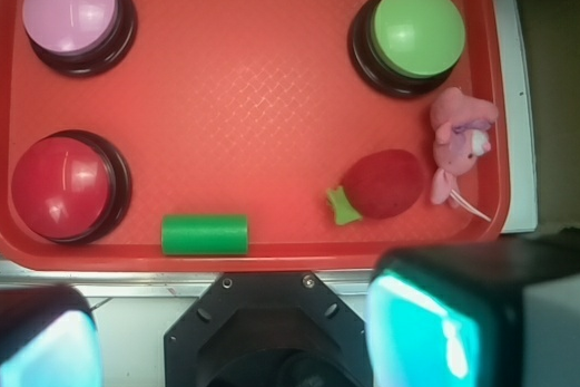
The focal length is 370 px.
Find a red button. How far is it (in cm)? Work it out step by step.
Position in the image: (61, 185)
Opposite edges: (34, 231), (85, 145)
Apparent size = sqrt((85 - 34)^2 + (231 - 145)^2) = 100 px
Real size: about 6.8 cm
Depth = focal length * real size / apparent size = 370 * 6.8 / 100 = 25.2 cm
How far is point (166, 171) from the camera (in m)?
0.282
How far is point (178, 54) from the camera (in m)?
0.288
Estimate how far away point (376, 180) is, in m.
0.252
